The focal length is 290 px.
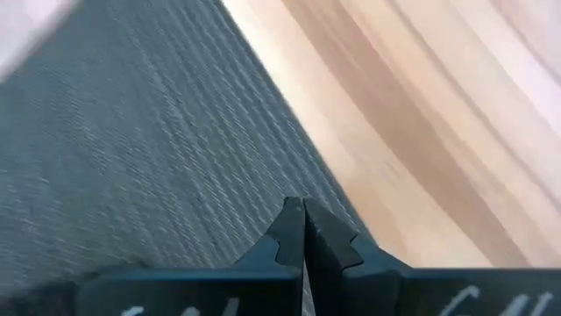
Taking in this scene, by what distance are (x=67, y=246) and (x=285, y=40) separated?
0.25m

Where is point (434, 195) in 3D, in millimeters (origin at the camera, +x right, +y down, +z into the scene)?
(92, 21, 165)

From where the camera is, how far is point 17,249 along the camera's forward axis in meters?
0.26

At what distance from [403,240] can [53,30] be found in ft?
1.09

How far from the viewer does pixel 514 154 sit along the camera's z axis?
15.4cm

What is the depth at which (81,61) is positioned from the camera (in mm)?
242

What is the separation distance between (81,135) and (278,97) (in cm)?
17.8

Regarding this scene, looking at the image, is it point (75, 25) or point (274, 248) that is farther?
point (75, 25)

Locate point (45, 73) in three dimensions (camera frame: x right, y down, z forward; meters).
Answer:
(-0.211, -0.079, 0.254)

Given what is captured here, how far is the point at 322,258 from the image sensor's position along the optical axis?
7.7cm

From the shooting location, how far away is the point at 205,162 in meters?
0.21

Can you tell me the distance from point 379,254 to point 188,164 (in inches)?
6.82

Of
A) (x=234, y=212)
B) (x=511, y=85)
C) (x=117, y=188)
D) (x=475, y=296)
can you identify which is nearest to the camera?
(x=475, y=296)

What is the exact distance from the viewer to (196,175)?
209 mm

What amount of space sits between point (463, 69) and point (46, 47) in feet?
1.09

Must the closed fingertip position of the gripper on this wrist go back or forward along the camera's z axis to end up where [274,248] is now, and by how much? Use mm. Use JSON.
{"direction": "back", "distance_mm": 44}

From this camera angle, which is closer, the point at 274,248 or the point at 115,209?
the point at 274,248

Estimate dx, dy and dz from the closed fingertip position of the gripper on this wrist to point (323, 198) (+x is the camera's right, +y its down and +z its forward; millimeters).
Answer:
(19, 7, 75)

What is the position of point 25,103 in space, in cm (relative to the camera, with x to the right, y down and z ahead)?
(-23.5, -5.3, 26.1)

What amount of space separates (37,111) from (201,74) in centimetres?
17.2

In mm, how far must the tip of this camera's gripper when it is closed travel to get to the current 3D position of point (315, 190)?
77

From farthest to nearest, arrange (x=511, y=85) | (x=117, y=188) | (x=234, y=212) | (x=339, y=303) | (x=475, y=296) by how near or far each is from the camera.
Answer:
(x=117, y=188)
(x=234, y=212)
(x=511, y=85)
(x=339, y=303)
(x=475, y=296)

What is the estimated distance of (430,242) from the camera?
0.17 metres

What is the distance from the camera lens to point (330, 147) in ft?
0.60

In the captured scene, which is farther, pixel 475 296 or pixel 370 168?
pixel 370 168

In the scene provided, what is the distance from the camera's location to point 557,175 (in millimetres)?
149

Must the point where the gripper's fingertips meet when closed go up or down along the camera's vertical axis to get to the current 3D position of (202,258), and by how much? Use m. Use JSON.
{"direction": "down", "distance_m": 0.054}
